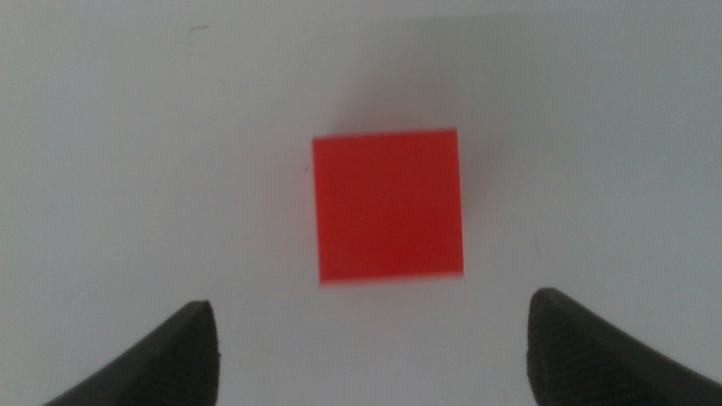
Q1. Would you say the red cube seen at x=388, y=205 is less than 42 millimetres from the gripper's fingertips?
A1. No

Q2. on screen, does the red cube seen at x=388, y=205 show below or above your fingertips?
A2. Above

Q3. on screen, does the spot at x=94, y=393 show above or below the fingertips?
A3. Below

